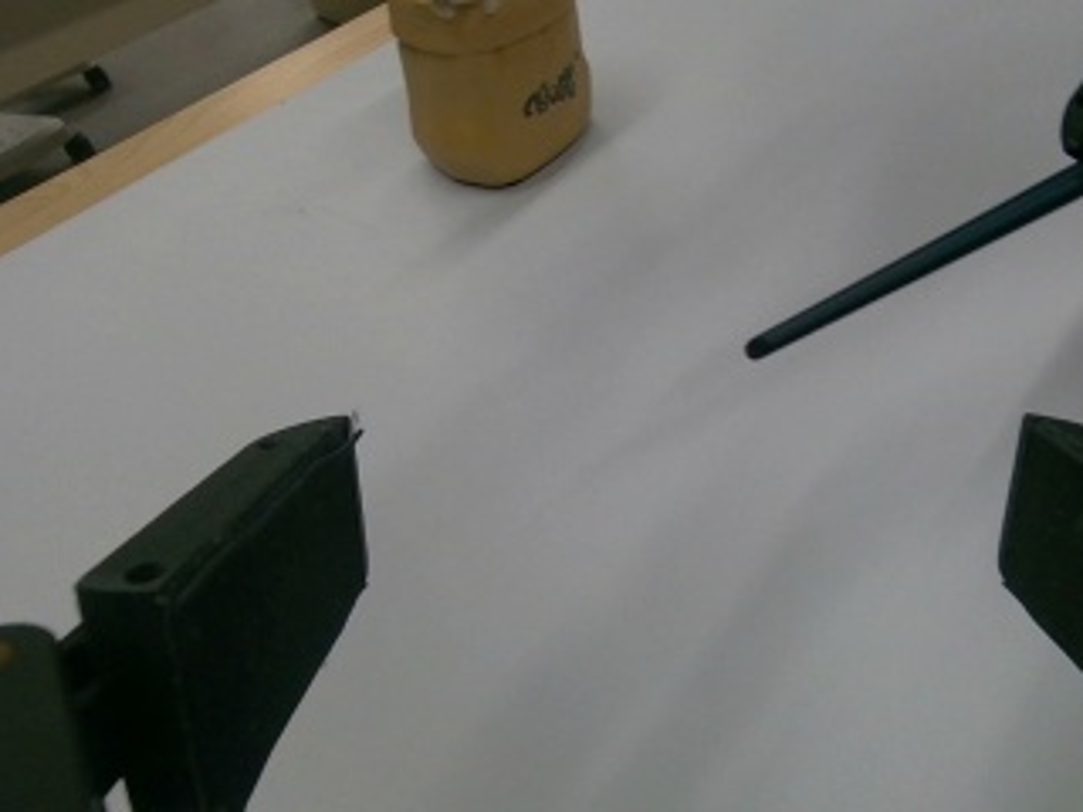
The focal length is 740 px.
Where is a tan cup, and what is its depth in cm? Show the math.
Position in the image: (499, 86)
Edges: (407, 94), (590, 94)
Size in pixels = 590 - 407 = 183 px
Real size ≈ 7.9 cm
Depth = focal length × real size / size in pixels = 740 × 7.9 / 183 = 31.9 cm
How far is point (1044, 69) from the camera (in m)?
0.33
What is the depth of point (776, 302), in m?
0.26
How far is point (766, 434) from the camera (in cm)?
22.8
